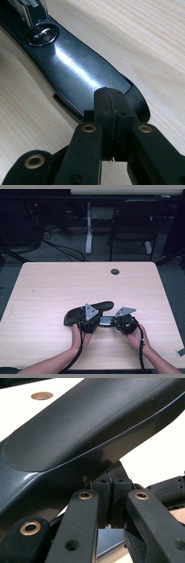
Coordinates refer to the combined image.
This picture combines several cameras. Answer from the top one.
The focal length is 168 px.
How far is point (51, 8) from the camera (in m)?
0.176
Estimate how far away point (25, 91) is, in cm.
13.3
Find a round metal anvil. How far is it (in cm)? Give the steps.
Location: (42, 35)
Edge pixels: (27, 37), (58, 32)
Apparent span = sqrt((58 - 27)^2 + (37 - 32)^2) = 31 px
Real span ≈ 2.5 cm
Distance = focal length * real span / apparent span = 168 * 2.5 / 31 = 13.5 cm
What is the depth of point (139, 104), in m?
0.120
